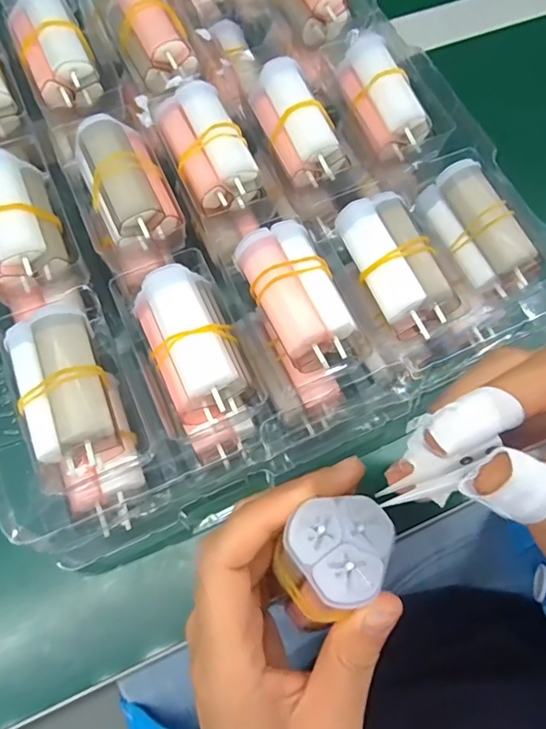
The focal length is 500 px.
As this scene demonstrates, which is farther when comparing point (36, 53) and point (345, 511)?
point (36, 53)

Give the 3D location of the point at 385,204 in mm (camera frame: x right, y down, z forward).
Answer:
(54, -77, 239)

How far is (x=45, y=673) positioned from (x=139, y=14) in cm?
34.0

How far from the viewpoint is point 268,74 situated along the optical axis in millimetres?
270

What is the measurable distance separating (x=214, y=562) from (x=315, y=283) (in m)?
0.123

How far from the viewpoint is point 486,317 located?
265 millimetres

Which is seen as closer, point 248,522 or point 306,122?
point 248,522

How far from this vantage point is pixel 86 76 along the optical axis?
0.272 m

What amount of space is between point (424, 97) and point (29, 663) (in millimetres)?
358

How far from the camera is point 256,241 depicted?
230 mm

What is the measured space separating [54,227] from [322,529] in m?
0.192

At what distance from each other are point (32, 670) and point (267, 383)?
168 millimetres

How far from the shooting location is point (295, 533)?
0.556 feet

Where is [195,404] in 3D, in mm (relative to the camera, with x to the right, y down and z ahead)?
(-33, 17, 216)

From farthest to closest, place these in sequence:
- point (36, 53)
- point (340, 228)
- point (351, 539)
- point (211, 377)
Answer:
point (36, 53), point (340, 228), point (211, 377), point (351, 539)

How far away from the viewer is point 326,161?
265 millimetres

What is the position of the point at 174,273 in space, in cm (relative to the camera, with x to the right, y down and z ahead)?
(-4.4, -4.1, 22.4)

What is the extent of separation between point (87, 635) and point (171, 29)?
0.315 m

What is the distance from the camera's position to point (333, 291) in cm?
22.8

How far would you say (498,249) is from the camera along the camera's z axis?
0.776 ft

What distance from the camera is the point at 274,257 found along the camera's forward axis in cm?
22.7

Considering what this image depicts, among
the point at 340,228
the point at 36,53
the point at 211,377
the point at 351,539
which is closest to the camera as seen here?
the point at 351,539
